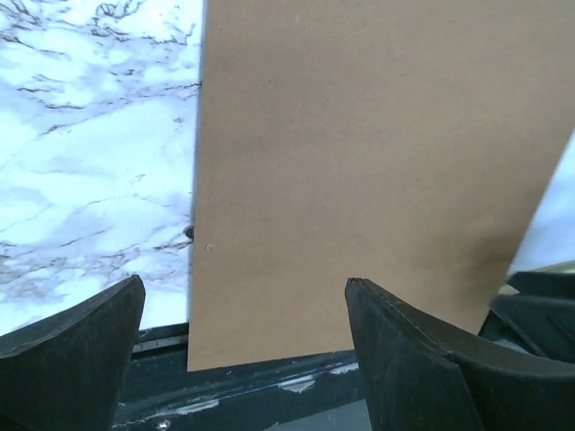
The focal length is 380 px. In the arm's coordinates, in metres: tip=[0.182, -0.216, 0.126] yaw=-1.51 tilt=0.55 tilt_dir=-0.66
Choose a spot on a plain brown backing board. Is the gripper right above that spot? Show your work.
Plain brown backing board: at (384, 137)
Where the gripper would land: (186, 192)
Offset right in the picture ≈ 0.148 m
Offset up in the picture ≈ 0.023 m
Picture right, in the arm's axes = (cos(yaw), sin(yaw)) = (cos(-1.51), sin(-1.51)) = (0.061, -0.998)
Picture up, in the arm's axes = (-sin(yaw), cos(yaw)) = (0.998, 0.061)
Move = offset right × picture right + offset up × picture up = 0.148 × (0.061, -0.998) + 0.023 × (0.998, 0.061) = (0.032, -0.146) m
Goal = tip + move = (0.182, -0.216) + (0.032, -0.146) = (0.214, -0.362) m
Length of the move = √(0.032² + (-0.146)²) = 0.149 m
Lined up (within 0.02 m)? 0.149 ≥ 0.02, so no
